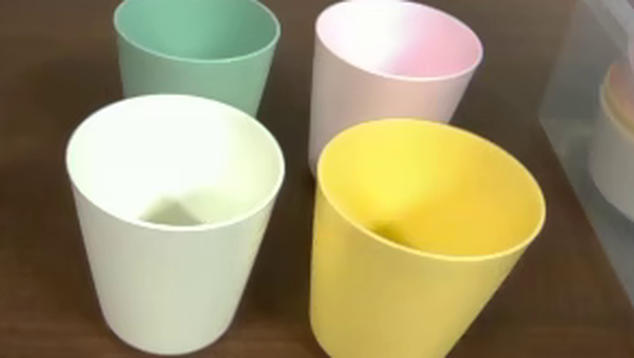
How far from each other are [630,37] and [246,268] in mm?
215

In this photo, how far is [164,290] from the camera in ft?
0.802

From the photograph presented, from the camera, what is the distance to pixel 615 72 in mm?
374

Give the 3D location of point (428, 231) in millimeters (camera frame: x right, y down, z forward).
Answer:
(45, 22, 307)

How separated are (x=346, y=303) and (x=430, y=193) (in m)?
0.064

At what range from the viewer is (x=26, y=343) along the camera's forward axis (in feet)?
0.891

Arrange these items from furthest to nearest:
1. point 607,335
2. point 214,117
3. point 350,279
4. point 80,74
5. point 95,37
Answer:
1. point 95,37
2. point 80,74
3. point 607,335
4. point 214,117
5. point 350,279

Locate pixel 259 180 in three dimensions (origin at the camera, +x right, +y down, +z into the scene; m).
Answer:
(-0.022, 0.000, 0.268)

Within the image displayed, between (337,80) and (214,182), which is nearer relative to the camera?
(214,182)

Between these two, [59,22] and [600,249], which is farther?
[59,22]

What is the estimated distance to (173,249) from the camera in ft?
0.741

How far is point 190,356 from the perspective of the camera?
282 millimetres

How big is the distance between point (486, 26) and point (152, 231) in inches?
15.98

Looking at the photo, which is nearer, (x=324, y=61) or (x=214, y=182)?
(x=214, y=182)

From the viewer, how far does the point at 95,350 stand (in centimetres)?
27.6

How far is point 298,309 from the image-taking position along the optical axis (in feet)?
1.025

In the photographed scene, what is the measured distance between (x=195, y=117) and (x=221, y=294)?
0.072 metres

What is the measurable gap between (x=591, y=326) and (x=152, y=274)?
205 mm

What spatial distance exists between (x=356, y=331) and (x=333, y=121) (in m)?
0.118

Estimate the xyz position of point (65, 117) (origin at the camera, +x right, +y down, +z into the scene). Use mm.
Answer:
(-147, -37, 395)

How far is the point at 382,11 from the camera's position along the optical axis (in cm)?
36.7

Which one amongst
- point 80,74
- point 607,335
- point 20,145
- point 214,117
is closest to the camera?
point 214,117

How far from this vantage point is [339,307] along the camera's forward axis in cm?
26.9
